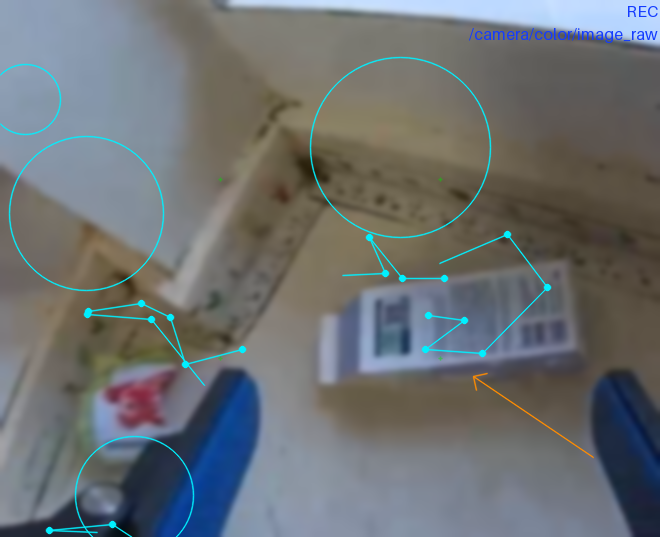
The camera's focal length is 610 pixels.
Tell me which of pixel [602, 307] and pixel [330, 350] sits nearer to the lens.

pixel [602, 307]

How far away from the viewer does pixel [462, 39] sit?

~19 cm

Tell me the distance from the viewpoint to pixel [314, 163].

~33 cm

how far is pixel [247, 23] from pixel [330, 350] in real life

~15 cm

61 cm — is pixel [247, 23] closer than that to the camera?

yes

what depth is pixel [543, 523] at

~21 cm

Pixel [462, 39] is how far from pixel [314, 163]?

~15 cm

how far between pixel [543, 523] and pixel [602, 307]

~9 cm

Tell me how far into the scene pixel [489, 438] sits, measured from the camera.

~24 cm

